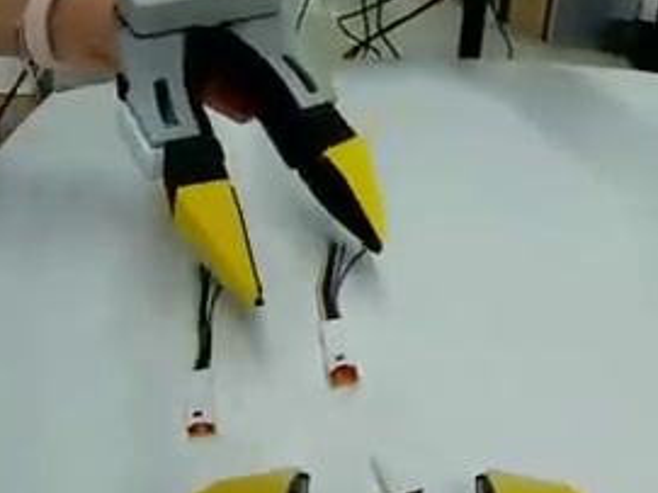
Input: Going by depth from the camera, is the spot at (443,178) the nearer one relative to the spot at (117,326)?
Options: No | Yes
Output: No
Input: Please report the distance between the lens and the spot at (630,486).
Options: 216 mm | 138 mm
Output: 138 mm
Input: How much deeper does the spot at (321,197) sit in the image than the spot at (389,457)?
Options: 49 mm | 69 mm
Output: 69 mm
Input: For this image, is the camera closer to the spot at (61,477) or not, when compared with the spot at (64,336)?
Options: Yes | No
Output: Yes
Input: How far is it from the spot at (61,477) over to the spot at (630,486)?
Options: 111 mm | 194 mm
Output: 194 mm
